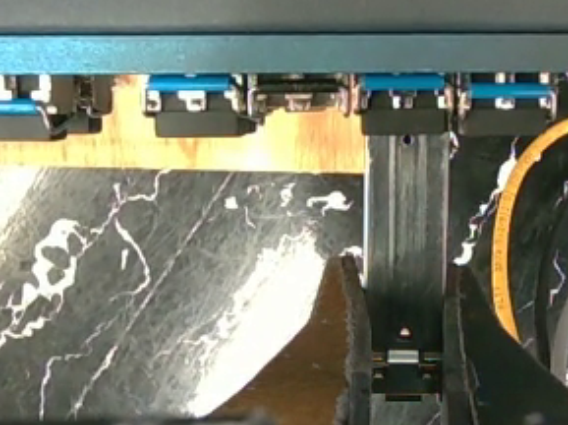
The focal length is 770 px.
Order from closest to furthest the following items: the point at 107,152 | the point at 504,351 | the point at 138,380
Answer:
the point at 504,351
the point at 107,152
the point at 138,380

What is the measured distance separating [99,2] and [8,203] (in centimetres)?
35.9

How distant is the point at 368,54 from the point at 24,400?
40.6 cm

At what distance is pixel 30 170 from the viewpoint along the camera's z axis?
0.433 metres

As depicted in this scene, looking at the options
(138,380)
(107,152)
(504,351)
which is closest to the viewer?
(504,351)

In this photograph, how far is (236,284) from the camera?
0.433 m

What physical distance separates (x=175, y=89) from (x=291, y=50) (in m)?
0.019

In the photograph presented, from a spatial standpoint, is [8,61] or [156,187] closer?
[8,61]

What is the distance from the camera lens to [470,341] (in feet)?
0.327

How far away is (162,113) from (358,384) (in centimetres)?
4.7

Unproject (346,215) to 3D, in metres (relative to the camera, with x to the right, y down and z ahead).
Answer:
(0.035, 0.002, 0.422)

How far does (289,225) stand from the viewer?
0.426 meters

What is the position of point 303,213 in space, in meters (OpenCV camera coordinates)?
(0.011, 0.000, 0.424)

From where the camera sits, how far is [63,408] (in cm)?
45.2

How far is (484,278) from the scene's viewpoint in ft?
1.380

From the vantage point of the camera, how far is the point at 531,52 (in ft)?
0.310

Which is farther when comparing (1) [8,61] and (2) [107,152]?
(2) [107,152]

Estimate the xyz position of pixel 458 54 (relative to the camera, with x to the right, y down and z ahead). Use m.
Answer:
(0.022, -0.020, 0.096)

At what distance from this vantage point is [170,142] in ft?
1.355

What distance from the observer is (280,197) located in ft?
1.390

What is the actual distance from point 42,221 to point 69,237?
16 mm
